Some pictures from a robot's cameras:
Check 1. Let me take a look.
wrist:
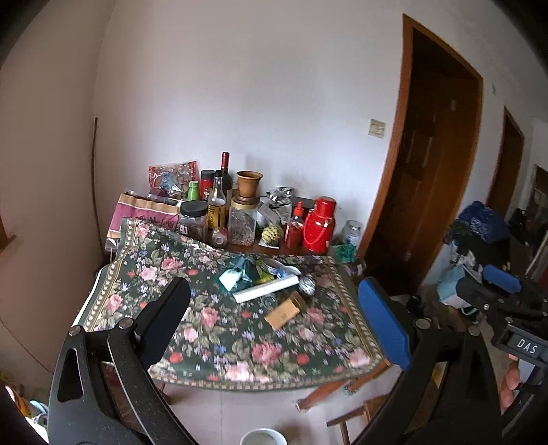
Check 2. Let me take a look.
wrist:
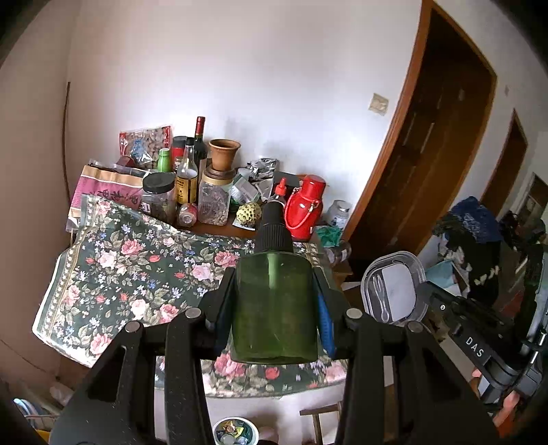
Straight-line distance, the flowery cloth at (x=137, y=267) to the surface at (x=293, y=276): 47.3 cm.
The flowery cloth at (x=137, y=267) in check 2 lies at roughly 41.8 cm from the camera.
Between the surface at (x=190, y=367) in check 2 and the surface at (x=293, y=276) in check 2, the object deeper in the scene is the surface at (x=293, y=276) in check 2.
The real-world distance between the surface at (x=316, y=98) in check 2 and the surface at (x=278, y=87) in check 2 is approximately 15.6 cm.
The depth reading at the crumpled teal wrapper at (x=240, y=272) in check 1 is 51.3 cm.
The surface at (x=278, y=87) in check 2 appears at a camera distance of 66.8 cm.
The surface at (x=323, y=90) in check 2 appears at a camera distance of 68.7 cm.
